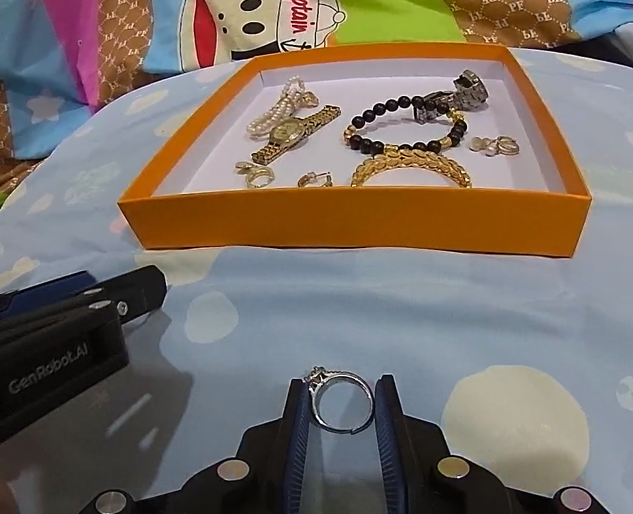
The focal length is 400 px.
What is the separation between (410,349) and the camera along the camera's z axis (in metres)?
0.133

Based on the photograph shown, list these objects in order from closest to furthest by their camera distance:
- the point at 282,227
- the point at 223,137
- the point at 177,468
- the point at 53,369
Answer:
the point at 53,369, the point at 177,468, the point at 282,227, the point at 223,137

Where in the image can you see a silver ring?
(341, 407)

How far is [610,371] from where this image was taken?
108 millimetres

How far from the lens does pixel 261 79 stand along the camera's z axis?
1.074ft

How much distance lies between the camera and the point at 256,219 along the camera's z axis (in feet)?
0.561

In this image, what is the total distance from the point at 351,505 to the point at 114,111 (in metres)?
0.461

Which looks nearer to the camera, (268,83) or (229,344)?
(229,344)

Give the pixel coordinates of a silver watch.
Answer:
(461, 95)

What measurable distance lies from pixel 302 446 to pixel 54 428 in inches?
4.70

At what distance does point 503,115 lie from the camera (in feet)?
0.773

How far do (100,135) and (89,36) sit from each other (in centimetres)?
31.5

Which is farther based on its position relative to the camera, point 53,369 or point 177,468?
point 177,468

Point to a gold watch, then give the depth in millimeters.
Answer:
(290, 132), 241 millimeters

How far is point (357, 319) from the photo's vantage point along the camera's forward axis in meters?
0.146

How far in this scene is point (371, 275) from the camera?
0.159 metres

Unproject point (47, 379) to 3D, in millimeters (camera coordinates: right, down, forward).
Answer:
(-67, 28, 80)

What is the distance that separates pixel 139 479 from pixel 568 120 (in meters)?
0.306

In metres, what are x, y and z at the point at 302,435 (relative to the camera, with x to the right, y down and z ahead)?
(-0.004, 0.046, 0.098)

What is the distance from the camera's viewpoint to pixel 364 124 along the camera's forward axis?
237 mm
